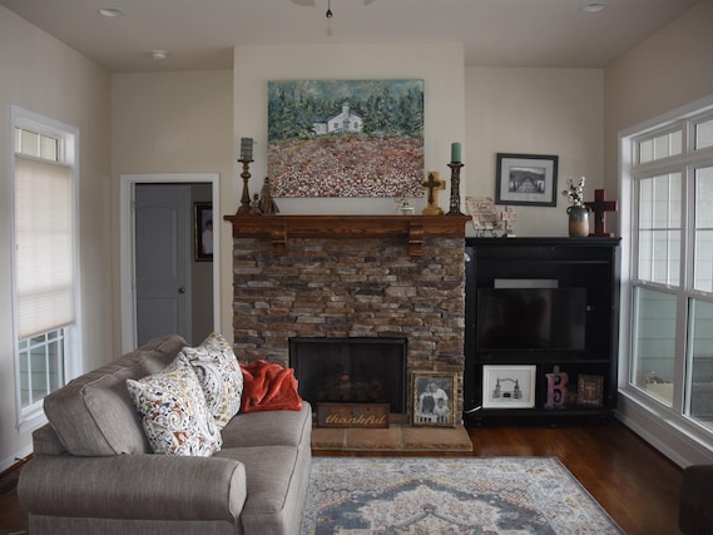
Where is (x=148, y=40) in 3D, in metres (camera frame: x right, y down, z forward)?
(-1.48, -1.61, 4.31)

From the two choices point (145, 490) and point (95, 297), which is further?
point (95, 297)

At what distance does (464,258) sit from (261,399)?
1.92 meters

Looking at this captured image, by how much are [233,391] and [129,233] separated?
105 inches

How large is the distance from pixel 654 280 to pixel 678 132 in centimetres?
104

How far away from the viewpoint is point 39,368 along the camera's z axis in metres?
4.24

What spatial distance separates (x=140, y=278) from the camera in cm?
639

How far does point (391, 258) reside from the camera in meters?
4.50

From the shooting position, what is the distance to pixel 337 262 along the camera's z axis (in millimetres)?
4510

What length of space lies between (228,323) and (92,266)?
1186 millimetres

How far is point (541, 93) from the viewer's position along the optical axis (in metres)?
5.05

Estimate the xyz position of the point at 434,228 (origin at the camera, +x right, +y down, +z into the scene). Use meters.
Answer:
(0.55, -0.27, 4.31)

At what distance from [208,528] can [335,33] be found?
3.32 m

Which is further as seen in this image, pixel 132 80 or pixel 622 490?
pixel 132 80

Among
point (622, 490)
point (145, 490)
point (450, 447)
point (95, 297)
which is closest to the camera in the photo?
point (145, 490)

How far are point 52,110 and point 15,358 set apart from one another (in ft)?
5.62

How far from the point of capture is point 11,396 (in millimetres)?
3754

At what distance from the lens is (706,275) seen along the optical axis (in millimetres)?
3751

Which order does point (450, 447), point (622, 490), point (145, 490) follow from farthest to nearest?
1. point (450, 447)
2. point (622, 490)
3. point (145, 490)

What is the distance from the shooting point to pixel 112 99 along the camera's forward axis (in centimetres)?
516

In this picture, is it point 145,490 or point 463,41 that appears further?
point 463,41

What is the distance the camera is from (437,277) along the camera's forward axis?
4492mm

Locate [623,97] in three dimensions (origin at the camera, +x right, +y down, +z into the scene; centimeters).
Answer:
(204, -130, 470)
